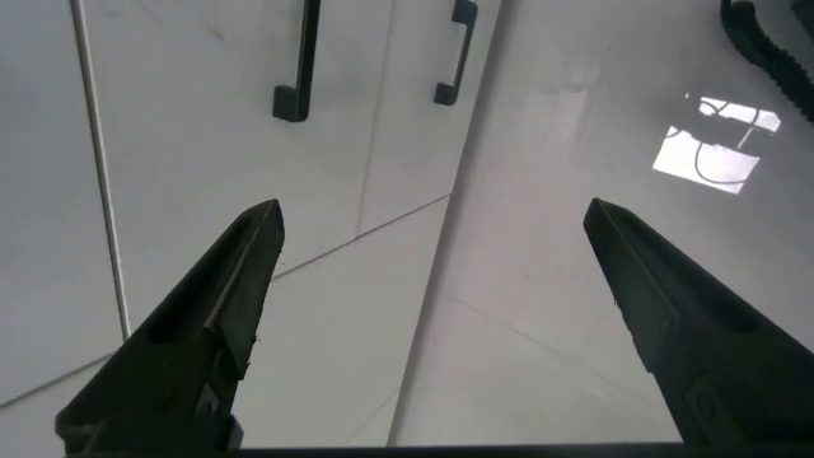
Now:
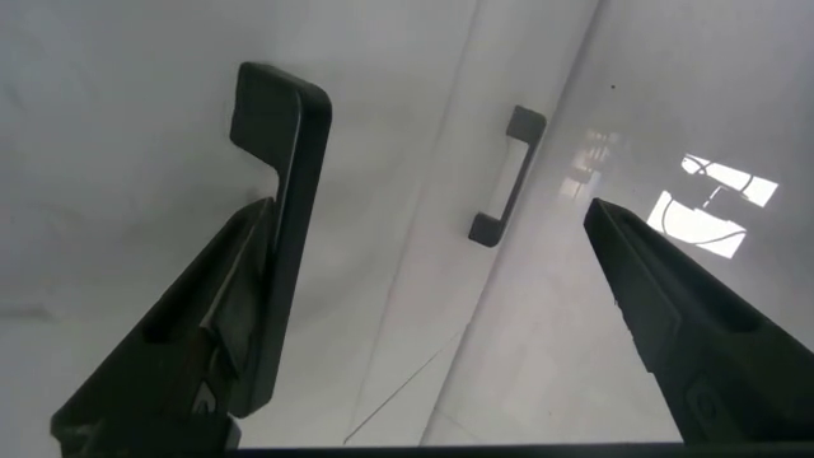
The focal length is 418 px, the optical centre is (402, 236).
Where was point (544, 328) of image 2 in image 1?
[530, 209]
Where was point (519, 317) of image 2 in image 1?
[509, 203]
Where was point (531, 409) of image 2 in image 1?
[522, 279]
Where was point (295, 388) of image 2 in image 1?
[334, 175]
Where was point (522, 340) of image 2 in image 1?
[512, 222]
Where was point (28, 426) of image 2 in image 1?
[217, 119]
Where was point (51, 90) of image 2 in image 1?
out of view
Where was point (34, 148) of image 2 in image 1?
out of view
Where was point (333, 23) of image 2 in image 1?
out of view
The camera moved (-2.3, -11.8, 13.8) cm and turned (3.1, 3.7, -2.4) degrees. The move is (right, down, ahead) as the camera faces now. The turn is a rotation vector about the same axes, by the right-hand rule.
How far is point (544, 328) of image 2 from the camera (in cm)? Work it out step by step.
Match in image 1: (530, 209)
Lens distortion: small
With the camera's turn undone = (530, 209) rotated by (-3.1, -3.7, 2.4) degrees = (501, 237)
Parallax in y = 237 − 328 = -91 px
Pixels from centre = 237 − 236 = 1 px
Depth = (focal length × move down − pixels from centre × move ahead) ÷ parallax = (418 × (-11.8) − 1 × 13.8) ÷ (-91) = (-4932.4 − 13.8) ÷ (-91) = -4946.2 ÷ (-91) = 54.4 cm
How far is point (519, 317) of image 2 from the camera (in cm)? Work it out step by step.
Match in image 1: (509, 203)
Lens distortion: small
With the camera's turn undone = (509, 203) rotated by (-3.1, -3.7, 2.4) degrees = (481, 230)
Parallax in y = 230 − 317 = -87 px
Pixels from centre = 230 − 236 = -6 px
Depth = (focal length × move down − pixels from centre × move ahead) ÷ parallax = (418 × (-11.8) − (-6) × 13.8) ÷ (-87) = (-4932.4 − (-82.8)) ÷ (-87) = -4849.6 ÷ (-87) = 55.7 cm
